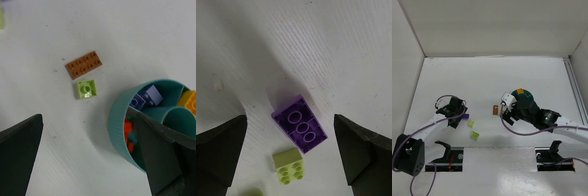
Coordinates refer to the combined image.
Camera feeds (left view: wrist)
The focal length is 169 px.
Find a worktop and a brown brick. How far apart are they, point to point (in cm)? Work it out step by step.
Worktop: at (72, 140), depth ≈ 30.6 cm
Brown brick: at (83, 64), depth ≈ 31.6 cm
Gap in the image plane ≈ 14.1 cm
Depth gap = 31.6 - 30.6 = 1.0 cm
Straight-line distance = sqrt(gap in the image plane^2 + depth gap^2) = sqrt(14.1^2 + 1.0^2) = 14.1 cm
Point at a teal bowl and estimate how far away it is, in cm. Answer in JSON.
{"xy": [116, 128], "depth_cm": 25.8}
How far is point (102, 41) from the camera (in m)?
0.341
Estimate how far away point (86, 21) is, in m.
0.336
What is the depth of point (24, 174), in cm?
11.1
